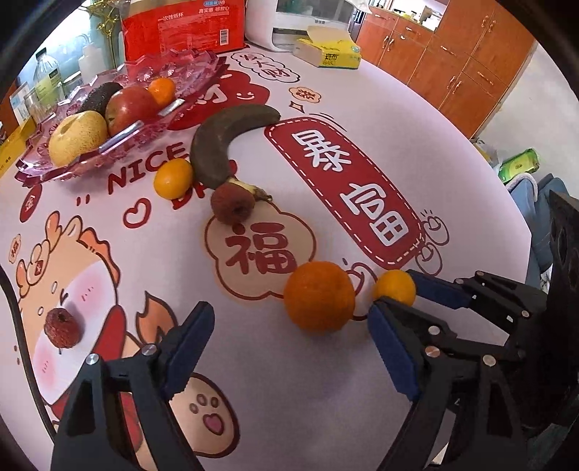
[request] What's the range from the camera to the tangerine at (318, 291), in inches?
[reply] It's 4.6 inches away.
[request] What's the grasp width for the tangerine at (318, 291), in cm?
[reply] Probably around 4.1 centimetres.
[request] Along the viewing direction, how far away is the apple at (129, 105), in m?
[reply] Depth: 0.141 metres.
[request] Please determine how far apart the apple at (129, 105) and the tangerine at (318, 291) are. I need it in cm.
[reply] My estimate is 23.3 centimetres.
